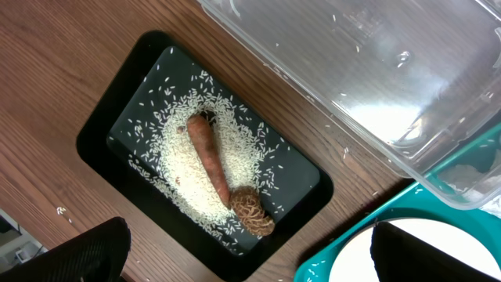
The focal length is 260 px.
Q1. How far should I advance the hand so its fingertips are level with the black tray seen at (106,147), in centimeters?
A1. 23.6 cm

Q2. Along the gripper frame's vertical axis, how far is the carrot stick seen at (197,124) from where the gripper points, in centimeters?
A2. down by 4.0 cm

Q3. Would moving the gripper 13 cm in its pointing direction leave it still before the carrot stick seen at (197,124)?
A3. yes

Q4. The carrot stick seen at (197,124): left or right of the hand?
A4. left

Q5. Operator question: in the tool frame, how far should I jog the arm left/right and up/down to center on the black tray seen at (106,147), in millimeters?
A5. left by 197 mm, down by 87 mm

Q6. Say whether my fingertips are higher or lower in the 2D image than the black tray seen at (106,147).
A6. lower

